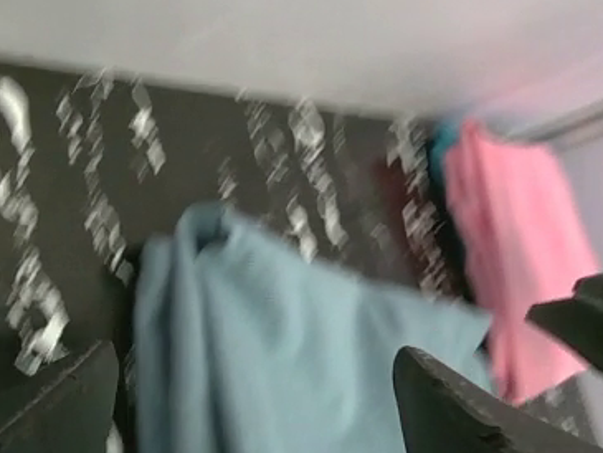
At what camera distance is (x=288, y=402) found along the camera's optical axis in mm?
251

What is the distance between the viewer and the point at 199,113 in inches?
12.59

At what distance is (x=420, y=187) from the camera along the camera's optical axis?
1.644 feet

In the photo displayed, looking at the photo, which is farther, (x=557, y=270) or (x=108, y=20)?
(x=557, y=270)

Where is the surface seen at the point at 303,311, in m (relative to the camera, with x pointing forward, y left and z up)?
(0.271, 0.000, -0.036)

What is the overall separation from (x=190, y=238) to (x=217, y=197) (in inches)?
2.28

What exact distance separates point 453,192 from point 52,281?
0.36 metres

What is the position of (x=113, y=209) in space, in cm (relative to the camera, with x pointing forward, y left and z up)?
(25.7, 7.6, 0.7)

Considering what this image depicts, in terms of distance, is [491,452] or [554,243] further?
[554,243]

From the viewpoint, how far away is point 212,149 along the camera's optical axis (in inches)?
12.56

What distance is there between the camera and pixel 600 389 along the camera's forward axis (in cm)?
71.3

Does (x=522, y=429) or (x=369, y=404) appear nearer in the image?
(x=522, y=429)

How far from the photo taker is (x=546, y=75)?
1.737ft

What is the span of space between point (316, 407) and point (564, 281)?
0.39 metres

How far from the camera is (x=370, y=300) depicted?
1.042 ft

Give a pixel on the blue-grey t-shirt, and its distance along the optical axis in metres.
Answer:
(278, 443), 0.234 metres

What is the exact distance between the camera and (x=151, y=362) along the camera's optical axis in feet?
0.76

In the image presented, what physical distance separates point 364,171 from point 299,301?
185 millimetres
